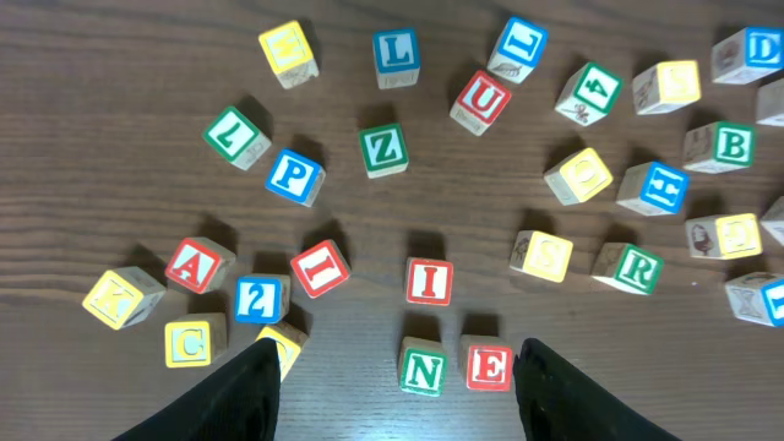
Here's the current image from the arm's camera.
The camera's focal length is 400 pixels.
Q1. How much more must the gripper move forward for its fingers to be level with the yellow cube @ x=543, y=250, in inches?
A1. 6.8 inches

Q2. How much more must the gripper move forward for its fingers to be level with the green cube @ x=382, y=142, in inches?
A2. 7.9 inches

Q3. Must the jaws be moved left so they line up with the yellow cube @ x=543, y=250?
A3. No

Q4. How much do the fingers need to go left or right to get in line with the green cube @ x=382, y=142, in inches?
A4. 0.3 inches left

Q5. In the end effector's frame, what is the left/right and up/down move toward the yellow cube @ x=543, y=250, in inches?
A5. 4.1 inches right; 2.7 inches down

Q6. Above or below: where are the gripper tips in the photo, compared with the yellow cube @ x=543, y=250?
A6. Below

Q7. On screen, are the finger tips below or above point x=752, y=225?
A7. Below

